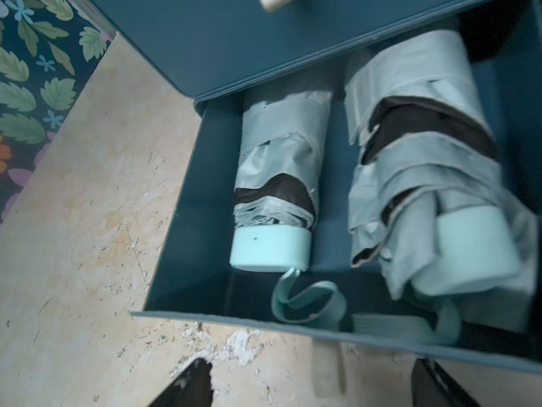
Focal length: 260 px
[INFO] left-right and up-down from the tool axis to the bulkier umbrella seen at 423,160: 4.4 cm right, 6.5 cm up
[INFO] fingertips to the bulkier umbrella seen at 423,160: 8.6 cm
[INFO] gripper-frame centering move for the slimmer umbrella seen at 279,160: 1.6 cm left, 5.1 cm up
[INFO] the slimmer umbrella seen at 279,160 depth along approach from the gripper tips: 9.4 cm
